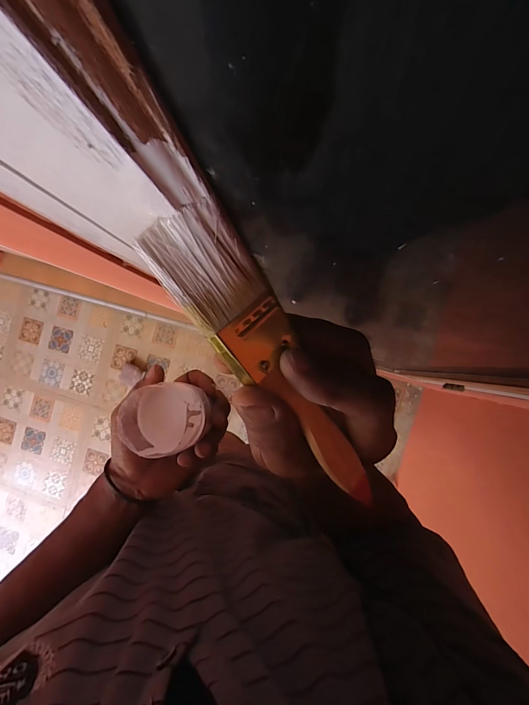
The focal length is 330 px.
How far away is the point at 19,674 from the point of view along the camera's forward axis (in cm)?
19.4

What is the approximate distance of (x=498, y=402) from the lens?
820 mm

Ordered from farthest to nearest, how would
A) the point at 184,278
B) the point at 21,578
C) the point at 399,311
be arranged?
the point at 399,311
the point at 21,578
the point at 184,278

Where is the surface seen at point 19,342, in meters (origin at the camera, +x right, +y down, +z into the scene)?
(-1.166, -0.049, 1.588)

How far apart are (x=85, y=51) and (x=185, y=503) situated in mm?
415

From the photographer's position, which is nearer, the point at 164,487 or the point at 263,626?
the point at 263,626

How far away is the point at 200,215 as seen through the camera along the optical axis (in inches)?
4.35

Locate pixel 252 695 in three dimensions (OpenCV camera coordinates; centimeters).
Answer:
(-0.7, 18.2, 17.6)

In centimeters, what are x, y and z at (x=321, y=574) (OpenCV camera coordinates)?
(4.9, 19.1, 28.6)

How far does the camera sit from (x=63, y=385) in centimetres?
157.1

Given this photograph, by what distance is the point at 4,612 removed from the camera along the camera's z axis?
0.307m

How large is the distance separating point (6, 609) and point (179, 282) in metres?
0.385

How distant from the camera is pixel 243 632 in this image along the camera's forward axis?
0.702ft

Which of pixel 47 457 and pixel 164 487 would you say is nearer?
pixel 164 487

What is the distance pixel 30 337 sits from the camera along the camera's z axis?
1589 millimetres

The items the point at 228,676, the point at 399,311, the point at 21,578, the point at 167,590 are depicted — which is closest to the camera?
the point at 228,676

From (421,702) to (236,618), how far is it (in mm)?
113

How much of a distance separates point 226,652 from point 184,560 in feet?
0.304

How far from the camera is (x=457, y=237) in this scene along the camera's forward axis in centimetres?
117.8

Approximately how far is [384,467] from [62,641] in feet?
4.408

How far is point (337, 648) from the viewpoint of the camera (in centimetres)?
20.6

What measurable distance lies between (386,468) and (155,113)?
1.486m
